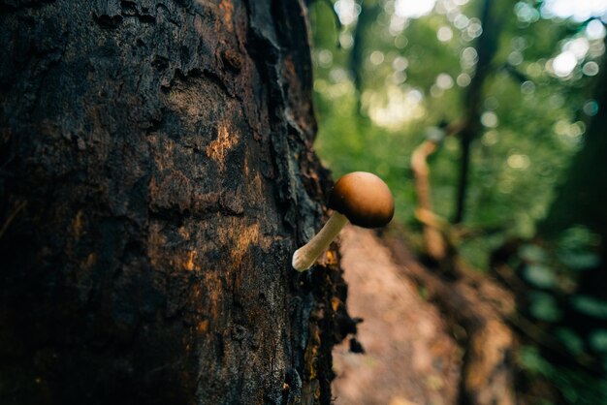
The mushroom near (x=350, y=207) and the mushroom stem near (x=318, y=242): distance?
around 0.024 metres
Estimate the physical length of the mushroom near (x=350, y=207) from the picture.
around 0.061 metres
From this photo, how wide is the mushroom stem near (x=318, y=242)?
around 0.009 metres
From where this photo was taken, how far away is the mushroom near (x=350, y=207)?
around 0.186 metres
